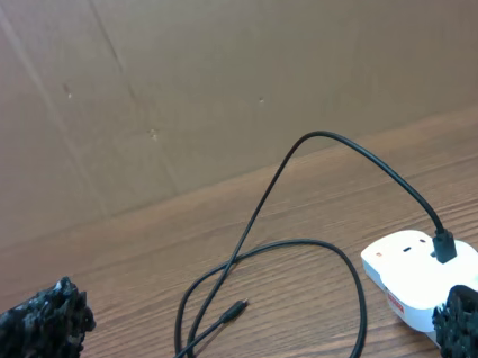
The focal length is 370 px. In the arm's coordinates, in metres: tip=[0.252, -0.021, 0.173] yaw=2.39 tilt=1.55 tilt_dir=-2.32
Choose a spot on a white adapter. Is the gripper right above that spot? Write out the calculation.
White adapter: at (403, 267)
Spot straight below the gripper: below the picture
Gap right in the picture ~ 0.062 m
Gap up in the picture ~ 0.146 m
Picture right, in the arm's axes = (cos(yaw), sin(yaw)) = (cos(2.39), sin(2.39)) = (-0.731, 0.683)
Picture up, in the arm's axes = (-sin(yaw), cos(yaw)) = (-0.683, -0.731)
Move = gap right * picture right + gap up * picture up = 0.062 * (-0.731, 0.683) + 0.146 * (-0.683, -0.731) = (-0.145, -0.064) m
Goal = tip + move = (0.252, -0.021) + (-0.145, -0.064) = (0.107, -0.085) m
Length of the move = sqrt((-0.145)**2 + (-0.064)**2) = 0.158 m
Lined up (within 0.02 m)? 0.158 >= 0.02, so no
